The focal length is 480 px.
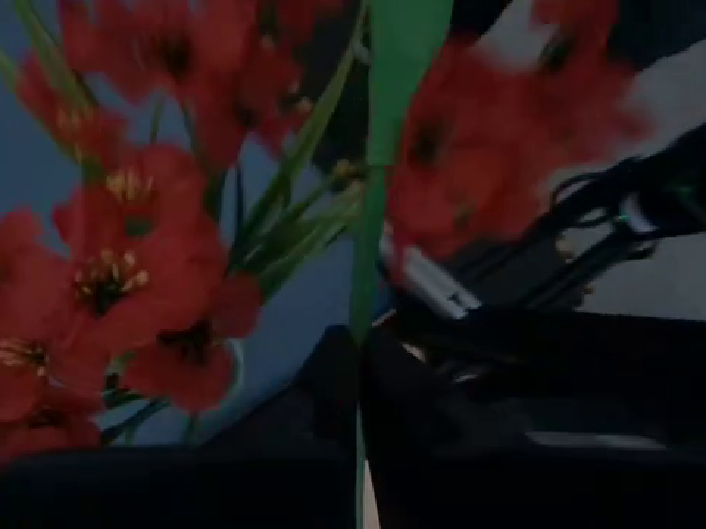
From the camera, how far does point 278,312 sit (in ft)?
1.292

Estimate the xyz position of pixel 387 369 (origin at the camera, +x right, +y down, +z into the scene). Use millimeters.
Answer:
(6, 18, 83)

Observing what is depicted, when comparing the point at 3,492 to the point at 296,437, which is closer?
the point at 3,492

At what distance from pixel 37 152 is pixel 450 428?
0.403 metres

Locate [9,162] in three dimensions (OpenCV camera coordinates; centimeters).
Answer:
(-26.5, -7.9, 34.6)

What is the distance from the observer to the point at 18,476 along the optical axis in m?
0.033

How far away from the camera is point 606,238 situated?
1.447 feet

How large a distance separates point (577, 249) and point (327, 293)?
233mm

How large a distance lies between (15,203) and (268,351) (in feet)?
0.750

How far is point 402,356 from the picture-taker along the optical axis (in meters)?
0.088

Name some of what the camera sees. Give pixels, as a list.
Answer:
- red blossoms (122,279)
- broad green blade (402,59)
- thin green stem (361,300)

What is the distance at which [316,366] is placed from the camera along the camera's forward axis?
0.082 meters

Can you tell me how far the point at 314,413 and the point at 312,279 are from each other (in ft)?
1.105

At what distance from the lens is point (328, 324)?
404 millimetres

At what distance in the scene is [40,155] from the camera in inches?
13.86

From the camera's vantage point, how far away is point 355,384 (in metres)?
0.077
